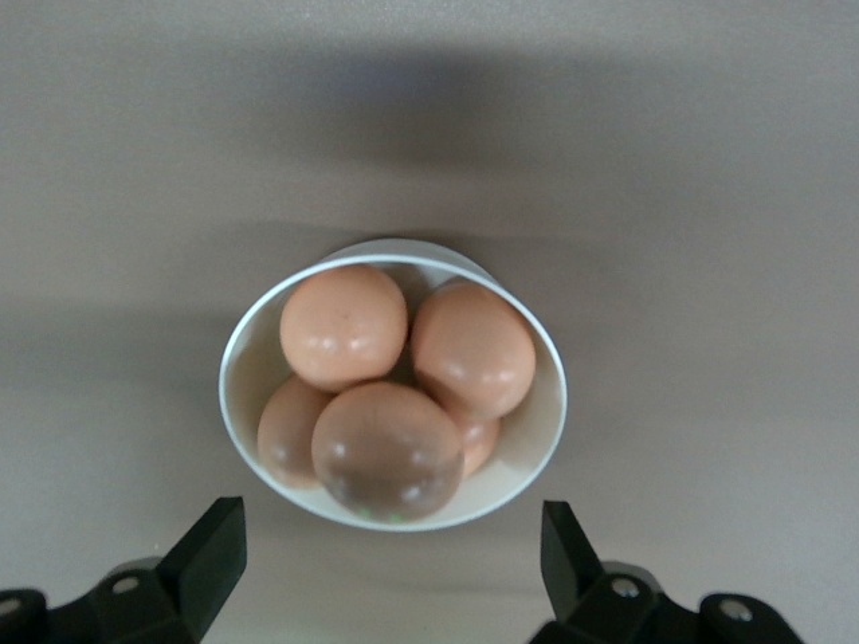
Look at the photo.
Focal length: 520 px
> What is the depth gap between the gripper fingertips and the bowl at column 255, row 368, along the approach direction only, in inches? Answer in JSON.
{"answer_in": 1.3}
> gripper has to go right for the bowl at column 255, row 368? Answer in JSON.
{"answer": false}
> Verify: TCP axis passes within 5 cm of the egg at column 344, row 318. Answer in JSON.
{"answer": false}
